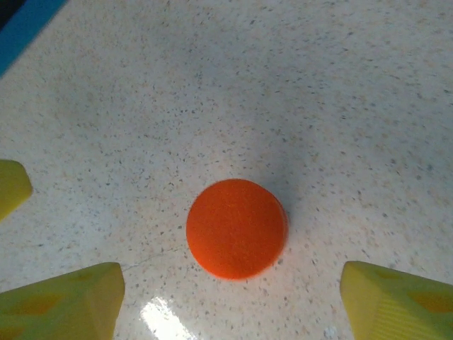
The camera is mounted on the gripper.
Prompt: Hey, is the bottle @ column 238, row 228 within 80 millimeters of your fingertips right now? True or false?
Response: true

